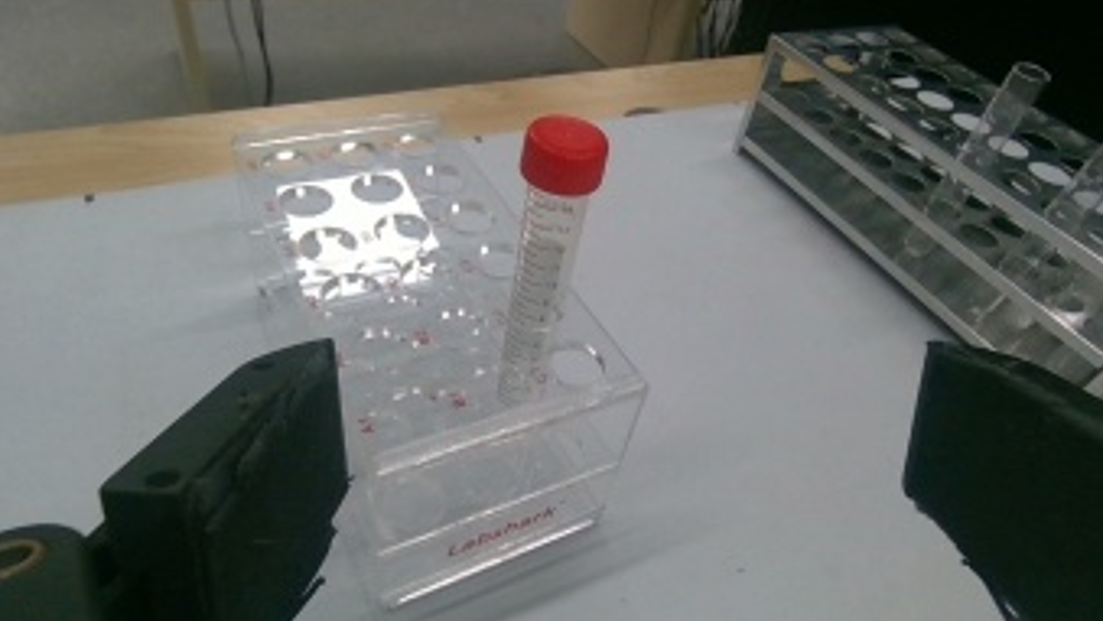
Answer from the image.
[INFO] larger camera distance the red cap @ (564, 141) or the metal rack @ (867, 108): metal rack
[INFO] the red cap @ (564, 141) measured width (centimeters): 1.9
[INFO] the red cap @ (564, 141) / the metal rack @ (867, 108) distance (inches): 10.0
